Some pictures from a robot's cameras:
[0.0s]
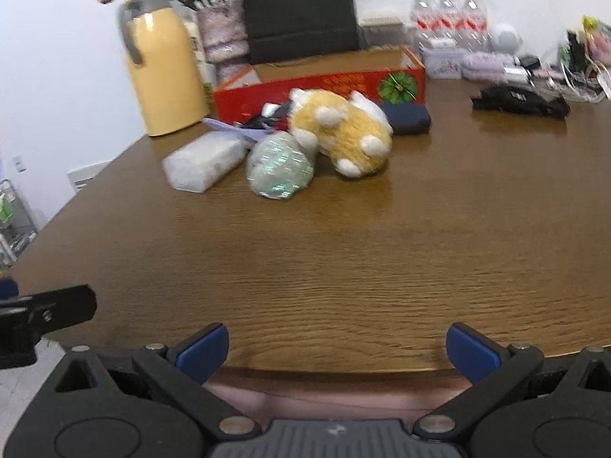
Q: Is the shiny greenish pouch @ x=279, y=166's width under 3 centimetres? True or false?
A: false
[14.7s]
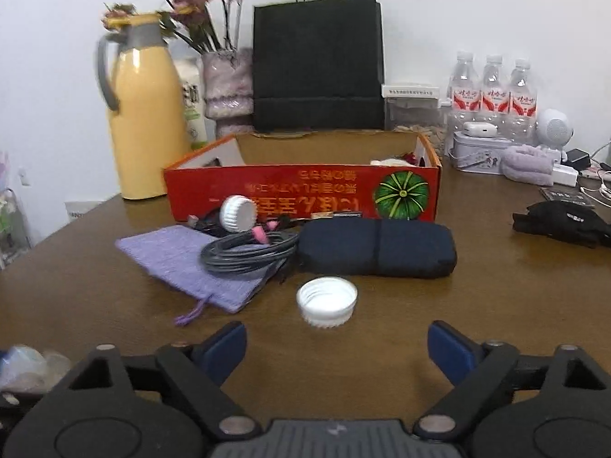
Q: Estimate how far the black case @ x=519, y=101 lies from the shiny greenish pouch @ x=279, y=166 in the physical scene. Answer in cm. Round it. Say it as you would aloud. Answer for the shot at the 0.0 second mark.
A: thirty-seven centimetres
